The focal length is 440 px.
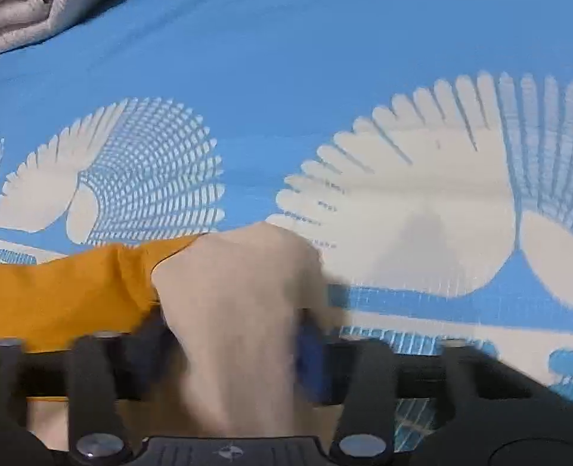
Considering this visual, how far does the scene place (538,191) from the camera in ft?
0.654

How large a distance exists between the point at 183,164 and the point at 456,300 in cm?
19.7

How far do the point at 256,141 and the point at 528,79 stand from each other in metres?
0.180

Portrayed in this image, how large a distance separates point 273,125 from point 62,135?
0.229 meters

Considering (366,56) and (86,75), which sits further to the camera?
(86,75)

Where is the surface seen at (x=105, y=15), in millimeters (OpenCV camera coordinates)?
(-237, -293, 514)

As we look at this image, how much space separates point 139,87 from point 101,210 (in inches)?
5.38

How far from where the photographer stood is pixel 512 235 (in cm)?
19.4

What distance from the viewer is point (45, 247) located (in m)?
0.306

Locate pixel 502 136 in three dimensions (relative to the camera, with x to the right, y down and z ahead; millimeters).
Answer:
(120, -50, 222)

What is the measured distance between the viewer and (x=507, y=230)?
19.7 centimetres

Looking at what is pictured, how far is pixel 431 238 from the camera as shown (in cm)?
20.9

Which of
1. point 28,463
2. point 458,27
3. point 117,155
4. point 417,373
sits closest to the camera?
point 28,463

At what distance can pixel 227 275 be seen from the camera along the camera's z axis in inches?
5.18

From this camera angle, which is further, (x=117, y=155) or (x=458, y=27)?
(x=117, y=155)

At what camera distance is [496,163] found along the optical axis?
0.707 ft

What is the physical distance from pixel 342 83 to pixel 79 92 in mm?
293

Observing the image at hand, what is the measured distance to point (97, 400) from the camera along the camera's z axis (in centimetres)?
6.7

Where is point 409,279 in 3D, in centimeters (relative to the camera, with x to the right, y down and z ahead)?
(5.7, 2.2, 20.2)

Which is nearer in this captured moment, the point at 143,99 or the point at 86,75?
the point at 143,99

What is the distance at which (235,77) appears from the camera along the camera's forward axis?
1.080ft

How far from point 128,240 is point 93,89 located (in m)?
0.221

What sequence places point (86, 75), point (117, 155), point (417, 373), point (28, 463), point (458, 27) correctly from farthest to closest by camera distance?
point (86, 75) > point (117, 155) > point (458, 27) > point (417, 373) > point (28, 463)
